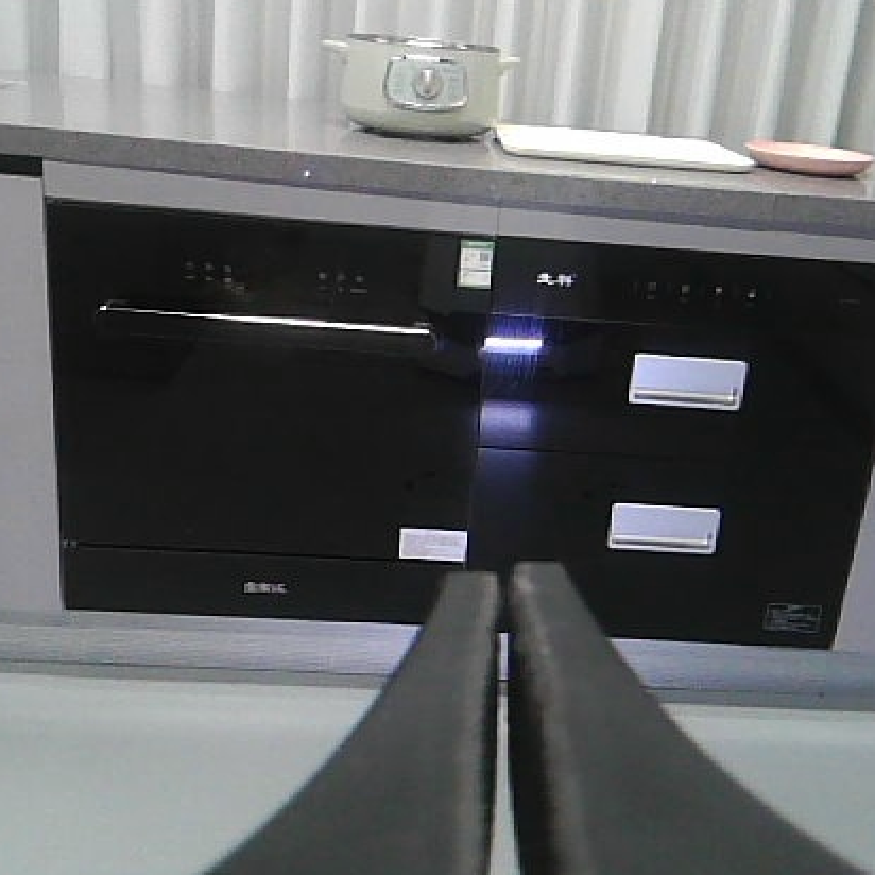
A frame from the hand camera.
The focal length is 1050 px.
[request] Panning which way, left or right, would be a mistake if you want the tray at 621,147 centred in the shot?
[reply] Left.
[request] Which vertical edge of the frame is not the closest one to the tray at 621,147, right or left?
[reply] Left.
